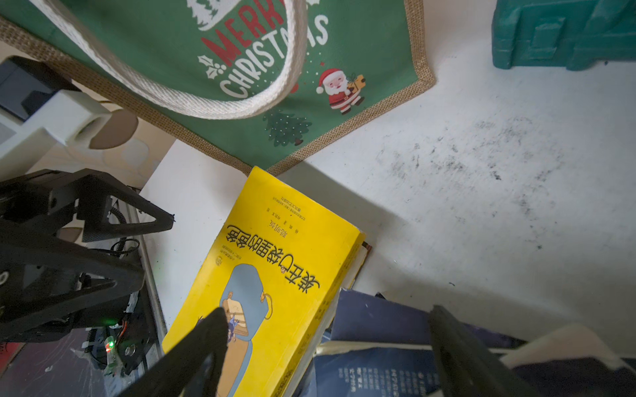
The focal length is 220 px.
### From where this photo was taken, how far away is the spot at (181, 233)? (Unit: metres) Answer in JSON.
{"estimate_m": 0.383}

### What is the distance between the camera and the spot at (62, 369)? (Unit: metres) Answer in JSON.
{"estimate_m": 0.417}

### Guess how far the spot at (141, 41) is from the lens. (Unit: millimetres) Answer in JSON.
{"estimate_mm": 171}

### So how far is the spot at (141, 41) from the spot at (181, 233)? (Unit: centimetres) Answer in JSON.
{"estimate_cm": 29.2}

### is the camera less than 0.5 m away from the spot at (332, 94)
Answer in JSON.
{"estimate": true}

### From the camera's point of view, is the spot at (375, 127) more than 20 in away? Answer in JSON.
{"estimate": false}

